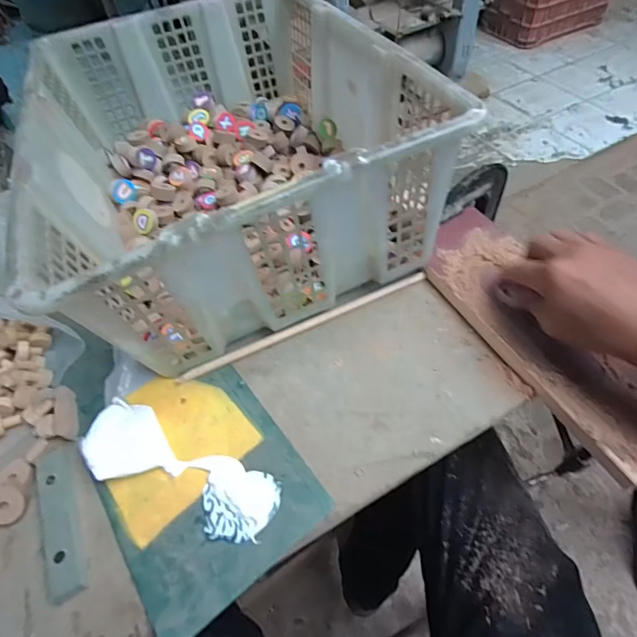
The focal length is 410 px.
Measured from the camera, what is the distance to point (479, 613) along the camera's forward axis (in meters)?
0.419

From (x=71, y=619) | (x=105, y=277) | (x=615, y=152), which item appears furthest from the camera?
(x=615, y=152)

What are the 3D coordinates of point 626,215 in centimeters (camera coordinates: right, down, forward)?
(117.0, -39.4, 155.5)

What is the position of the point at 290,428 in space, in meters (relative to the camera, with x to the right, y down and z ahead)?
(-0.025, 0.096, 0.368)

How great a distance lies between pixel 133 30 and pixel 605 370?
0.674 meters

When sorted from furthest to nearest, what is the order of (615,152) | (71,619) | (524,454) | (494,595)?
(615,152)
(524,454)
(494,595)
(71,619)

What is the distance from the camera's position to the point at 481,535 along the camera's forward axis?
1.434 ft

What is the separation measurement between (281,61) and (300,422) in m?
0.566

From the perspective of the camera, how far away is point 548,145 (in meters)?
1.773

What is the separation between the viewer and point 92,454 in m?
0.345

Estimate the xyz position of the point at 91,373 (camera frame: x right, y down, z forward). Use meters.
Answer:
(-0.221, 0.053, 0.407)

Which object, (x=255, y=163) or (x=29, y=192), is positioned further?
(x=255, y=163)

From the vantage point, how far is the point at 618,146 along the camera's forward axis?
1.792 metres

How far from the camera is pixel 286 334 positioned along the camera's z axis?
41.4 cm

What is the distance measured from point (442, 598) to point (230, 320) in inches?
14.46

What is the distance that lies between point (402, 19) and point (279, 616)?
2.159m

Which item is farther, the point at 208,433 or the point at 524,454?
the point at 524,454

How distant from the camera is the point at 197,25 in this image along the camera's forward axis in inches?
22.11

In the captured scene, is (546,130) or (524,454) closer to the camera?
(524,454)

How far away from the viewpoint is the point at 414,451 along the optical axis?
0.351 m

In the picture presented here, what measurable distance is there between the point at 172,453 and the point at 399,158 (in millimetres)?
298

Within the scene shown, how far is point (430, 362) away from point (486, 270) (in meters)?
0.116

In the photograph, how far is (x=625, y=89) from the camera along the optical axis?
203.7cm
